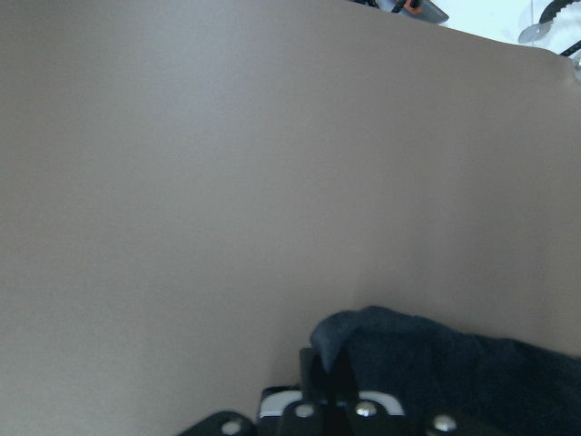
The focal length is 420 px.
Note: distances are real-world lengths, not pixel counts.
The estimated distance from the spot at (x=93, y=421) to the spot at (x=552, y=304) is 24.8 cm.
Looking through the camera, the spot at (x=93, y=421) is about 18.8 cm away.
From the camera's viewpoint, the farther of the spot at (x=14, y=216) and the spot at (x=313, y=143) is the spot at (x=313, y=143).
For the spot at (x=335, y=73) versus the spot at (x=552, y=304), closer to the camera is the spot at (x=552, y=304).
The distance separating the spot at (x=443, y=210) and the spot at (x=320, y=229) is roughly 8.0 cm.
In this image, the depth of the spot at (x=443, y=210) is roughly 26.2 cm.
